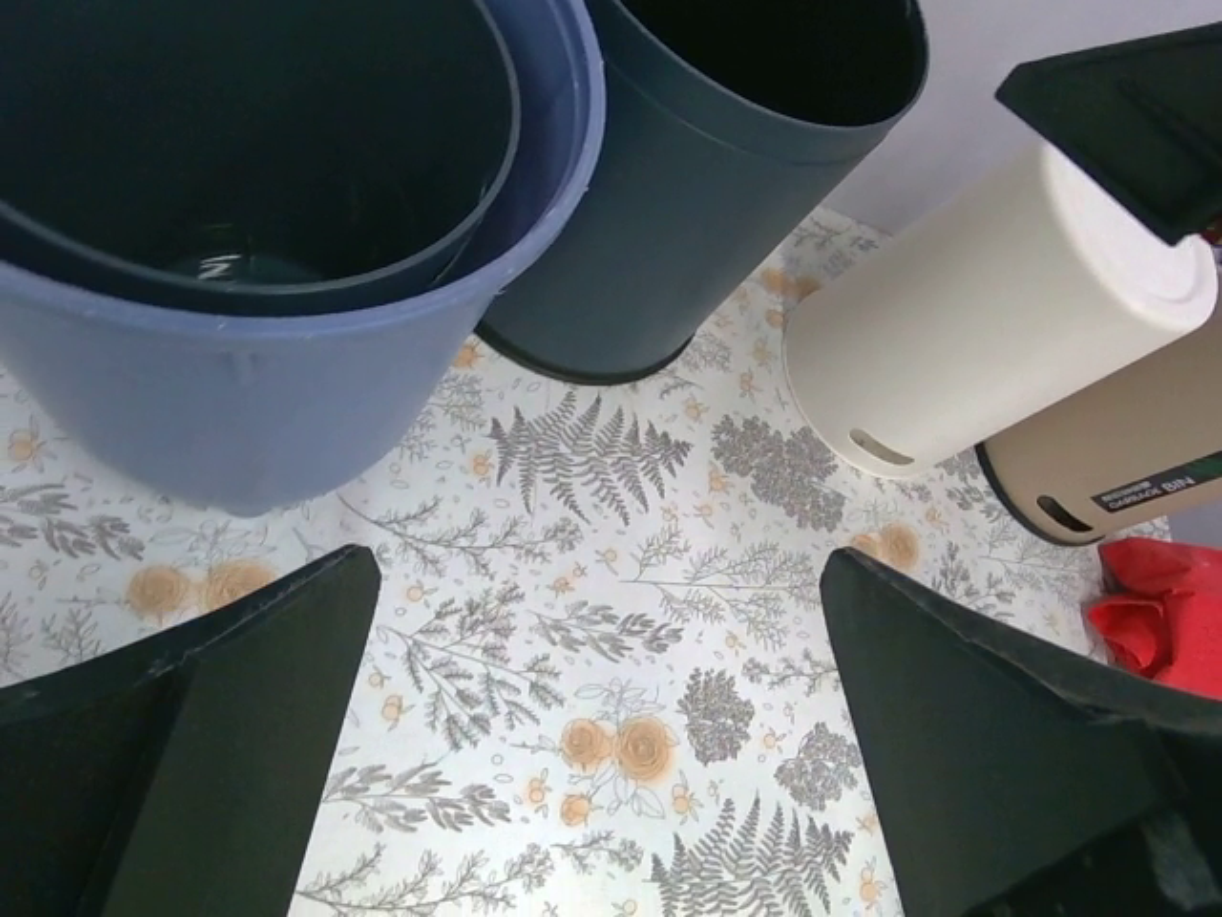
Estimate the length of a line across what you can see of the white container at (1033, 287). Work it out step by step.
Physical span ≈ 15.7 cm
Opposite edges: (940, 210), (1045, 405)
Apparent span = sqrt((1045 - 940)^2 + (405 - 210)^2) = 221 px
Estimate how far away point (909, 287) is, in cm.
52.5
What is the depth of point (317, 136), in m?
0.365
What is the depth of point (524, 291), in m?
0.472
